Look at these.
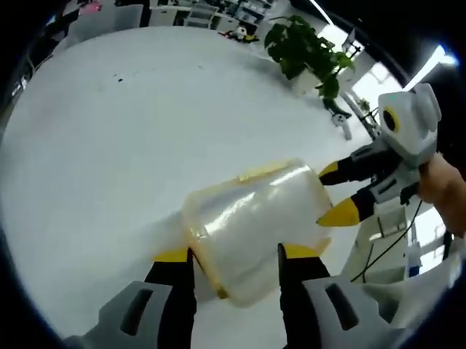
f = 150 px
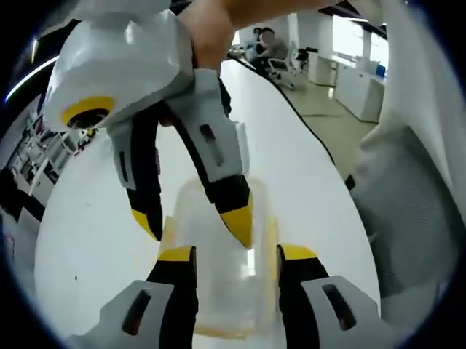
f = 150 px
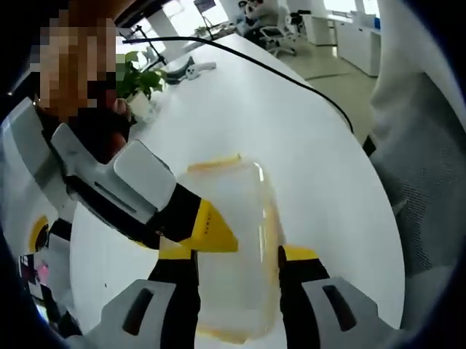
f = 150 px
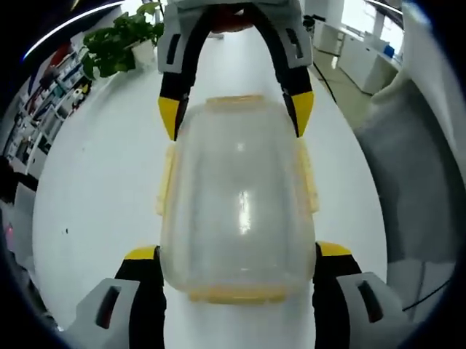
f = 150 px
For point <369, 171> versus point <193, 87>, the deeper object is point <193, 87>.
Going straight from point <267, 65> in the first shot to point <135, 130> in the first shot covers 613 millimetres.
